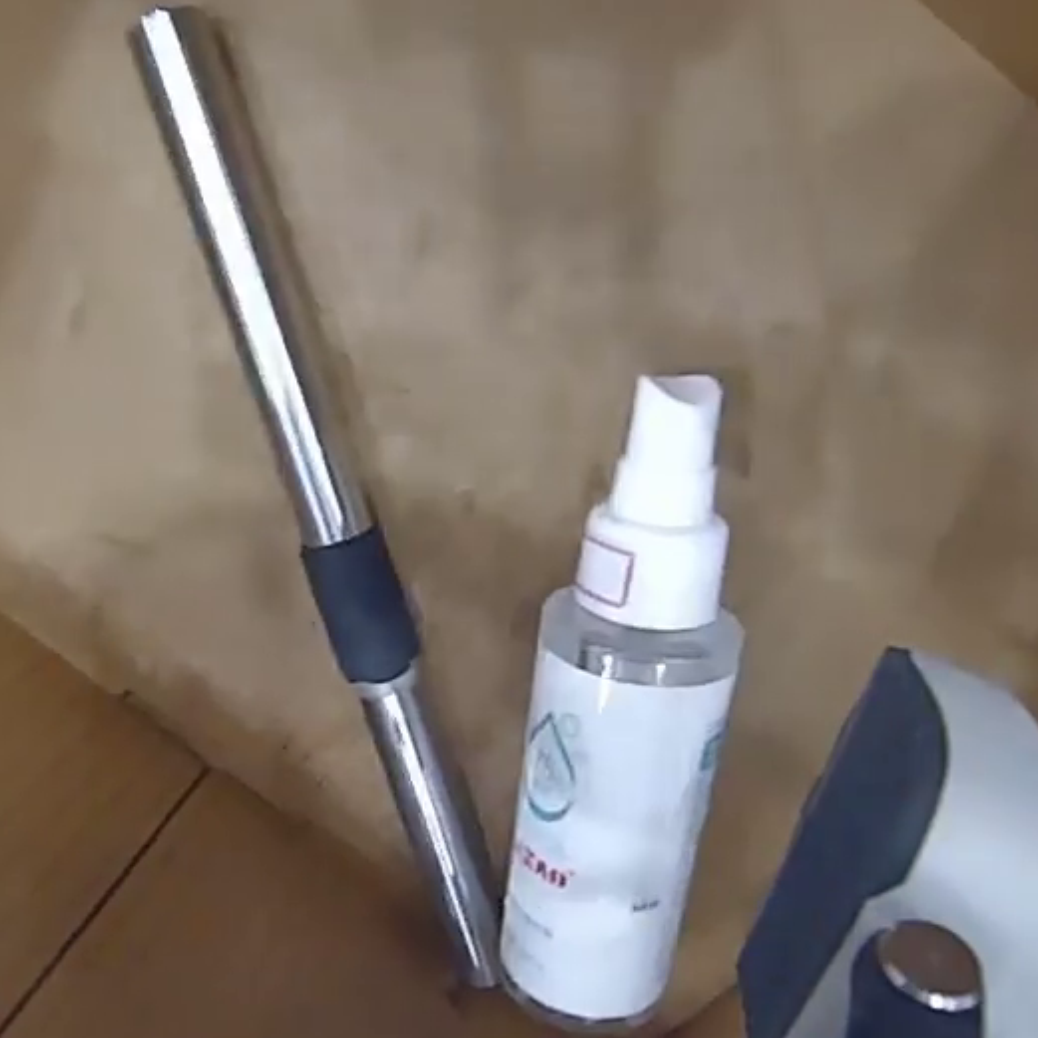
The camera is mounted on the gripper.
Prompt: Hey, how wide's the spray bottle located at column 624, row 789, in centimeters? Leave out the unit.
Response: 3.9

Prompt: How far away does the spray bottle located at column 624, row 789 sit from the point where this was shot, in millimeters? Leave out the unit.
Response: 198

